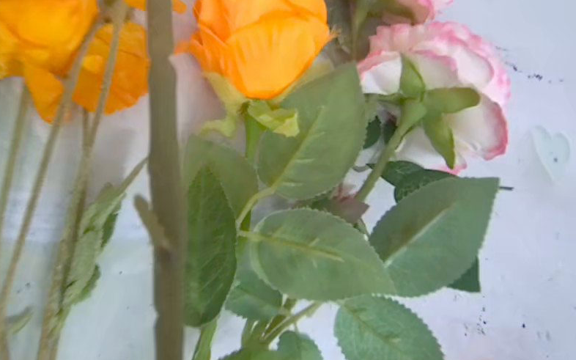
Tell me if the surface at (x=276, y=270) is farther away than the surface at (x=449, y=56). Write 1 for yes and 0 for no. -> 0
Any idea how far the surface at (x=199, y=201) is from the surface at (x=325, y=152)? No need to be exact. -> 57 mm
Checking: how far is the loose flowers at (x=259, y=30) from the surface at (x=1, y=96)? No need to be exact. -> 115 mm
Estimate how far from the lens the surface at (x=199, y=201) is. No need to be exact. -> 209 mm
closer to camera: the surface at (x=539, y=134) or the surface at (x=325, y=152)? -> the surface at (x=325, y=152)
